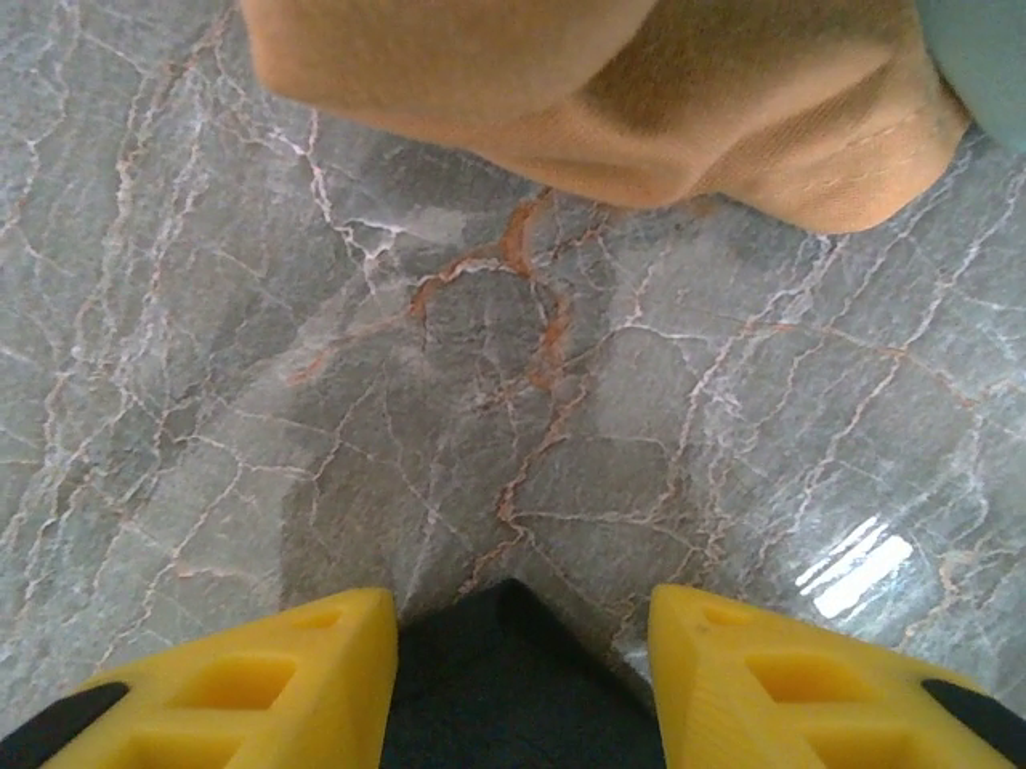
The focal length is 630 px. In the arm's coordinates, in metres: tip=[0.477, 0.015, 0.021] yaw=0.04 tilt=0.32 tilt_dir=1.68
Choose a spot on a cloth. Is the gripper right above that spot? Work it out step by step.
Cloth: at (810, 111)
Where the gripper would land: (522, 614)
Gap right in the picture: about 0.031 m
Gap up in the picture: about 0.067 m
Picture right, in the arm's axes = (cos(yaw), sin(yaw)) = (cos(0.04), sin(0.04)) = (0.999, 0.040)
Picture up, in the arm's axes = (-sin(yaw), cos(yaw)) = (-0.040, 0.999)
Move = gap right * picture right + gap up * picture up = 0.031 * (0.999, 0.040) + 0.067 * (-0.040, 0.999) = (0.028, 0.068) m
Target = tip + move = (0.477, 0.015) + (0.028, 0.068) = (0.505, 0.083) m
Length of the move = sqrt(0.028^2 + 0.068^2) = 0.074 m
Lined up (within 0.02 m)? 0.074 >= 0.02, so no
